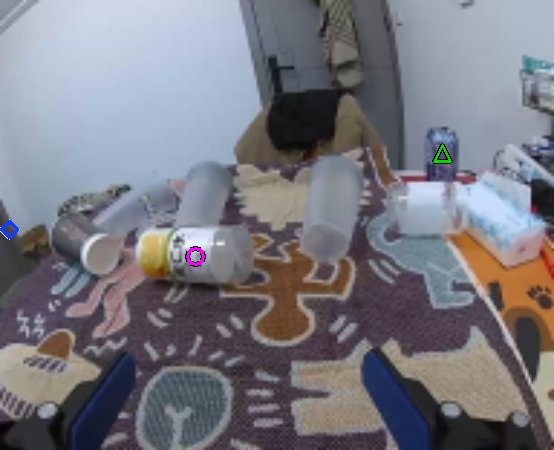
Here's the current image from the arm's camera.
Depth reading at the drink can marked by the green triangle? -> around 17.4 inches
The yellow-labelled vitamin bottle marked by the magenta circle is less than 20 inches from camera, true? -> yes
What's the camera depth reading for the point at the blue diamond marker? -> around 71.4 inches
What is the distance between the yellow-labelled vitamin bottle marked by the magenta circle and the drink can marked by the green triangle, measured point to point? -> around 17.6 inches
